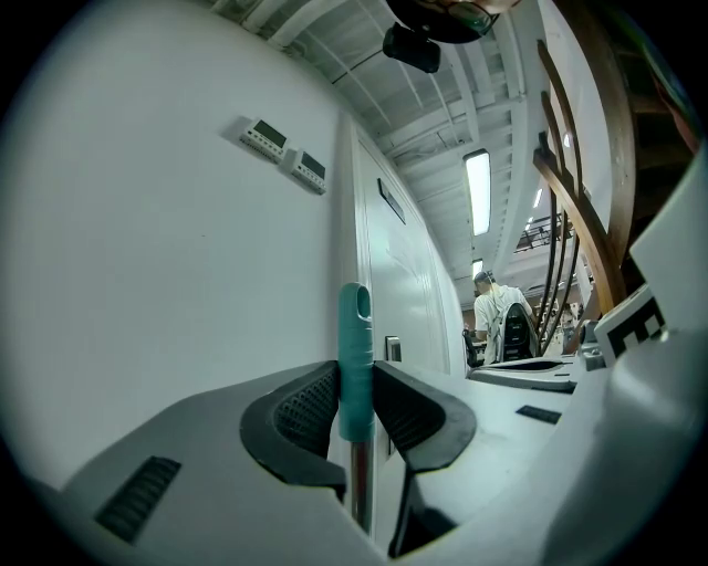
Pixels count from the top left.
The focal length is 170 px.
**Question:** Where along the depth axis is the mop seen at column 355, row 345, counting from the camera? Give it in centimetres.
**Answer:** 9.4 cm

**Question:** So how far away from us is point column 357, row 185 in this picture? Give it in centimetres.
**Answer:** 44.0 cm

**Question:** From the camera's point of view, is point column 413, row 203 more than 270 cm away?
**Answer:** no

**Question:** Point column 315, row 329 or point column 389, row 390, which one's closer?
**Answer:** point column 389, row 390

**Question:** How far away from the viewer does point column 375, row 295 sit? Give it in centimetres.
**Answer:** 44.5 cm

